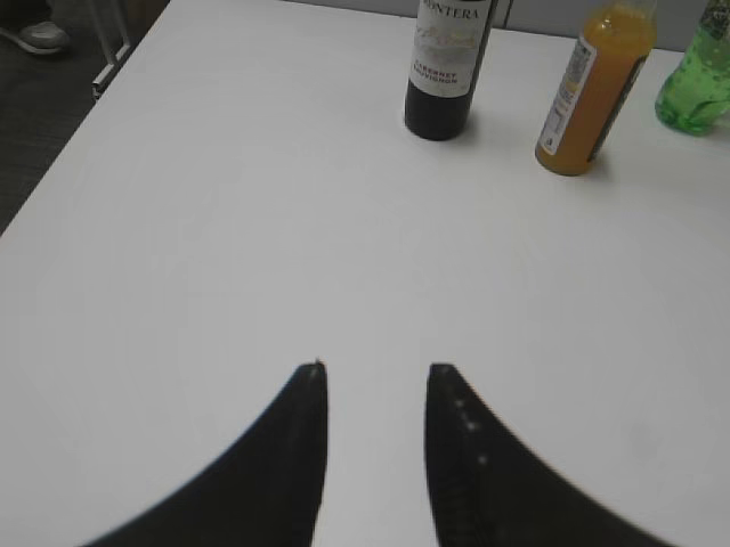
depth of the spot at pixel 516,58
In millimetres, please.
636 mm
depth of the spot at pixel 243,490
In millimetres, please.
73 mm
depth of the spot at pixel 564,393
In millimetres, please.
375 mm
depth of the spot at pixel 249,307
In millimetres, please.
410 mm
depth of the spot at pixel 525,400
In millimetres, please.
371 mm
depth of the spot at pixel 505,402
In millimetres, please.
369 mm
